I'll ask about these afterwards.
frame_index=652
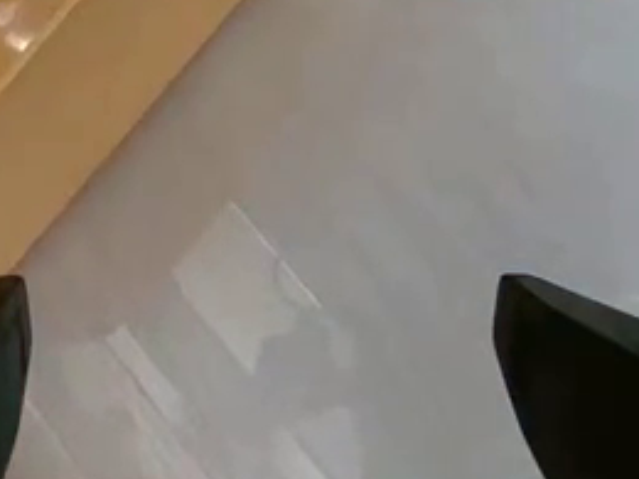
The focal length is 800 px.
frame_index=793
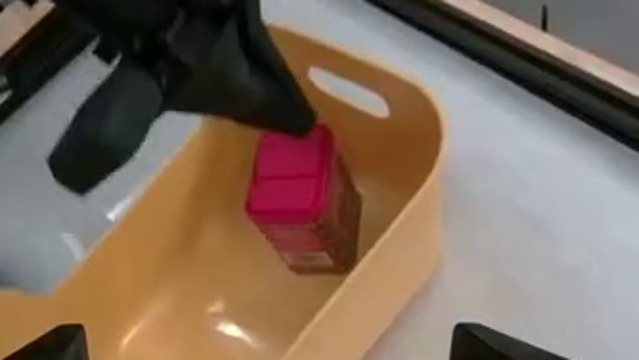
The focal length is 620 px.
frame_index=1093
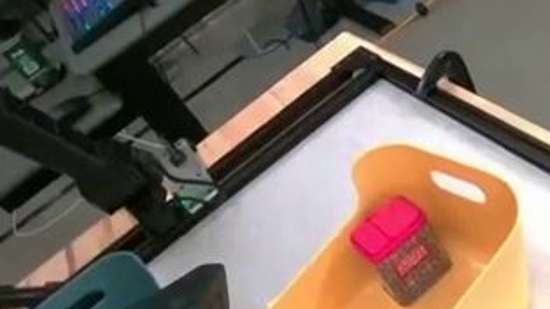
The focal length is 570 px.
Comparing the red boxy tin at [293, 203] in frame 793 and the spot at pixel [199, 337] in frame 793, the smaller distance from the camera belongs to the red boxy tin at [293, 203] in frame 793.
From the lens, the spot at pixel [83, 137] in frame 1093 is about 68.3 cm away.
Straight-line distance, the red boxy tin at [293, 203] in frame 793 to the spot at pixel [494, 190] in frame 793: 14.1 cm.
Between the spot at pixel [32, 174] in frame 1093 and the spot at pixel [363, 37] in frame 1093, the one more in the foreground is the spot at pixel [32, 174] in frame 1093.
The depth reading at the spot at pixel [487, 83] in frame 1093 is 198.8 cm.
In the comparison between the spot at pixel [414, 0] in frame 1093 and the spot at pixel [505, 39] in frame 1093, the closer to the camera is the spot at pixel [505, 39] in frame 1093.
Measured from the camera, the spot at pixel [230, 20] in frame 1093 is 372.7 cm away.
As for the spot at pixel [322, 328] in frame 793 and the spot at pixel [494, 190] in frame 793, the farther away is the spot at pixel [494, 190] in frame 793.
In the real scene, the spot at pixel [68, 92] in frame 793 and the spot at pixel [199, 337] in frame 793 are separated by 33.4 cm, point to point.
